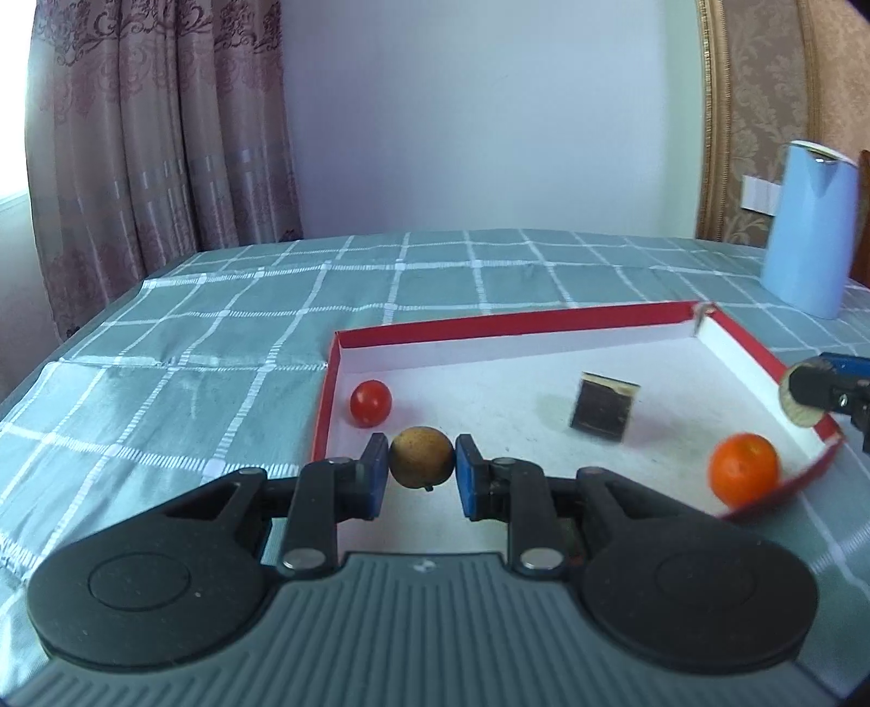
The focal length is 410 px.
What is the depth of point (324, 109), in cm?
110.8
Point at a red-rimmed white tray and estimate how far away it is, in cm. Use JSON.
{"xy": [506, 324], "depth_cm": 30.2}
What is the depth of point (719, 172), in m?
0.778
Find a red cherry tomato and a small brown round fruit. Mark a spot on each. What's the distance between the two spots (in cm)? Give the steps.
Red cherry tomato: at (370, 403), depth ~ 24.3 cm
Small brown round fruit: at (422, 457), depth ~ 13.7 cm
Offset across the image ~ 3.2 cm
Depth offset = 24.3 - 13.7 = 10.6 cm
Total distance = sqrt(offset across the image**2 + depth offset**2) = sqrt(3.2**2 + 10.6**2) = 11.1 cm
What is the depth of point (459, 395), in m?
0.273
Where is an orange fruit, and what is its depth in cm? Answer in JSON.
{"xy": [744, 468], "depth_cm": 15.7}
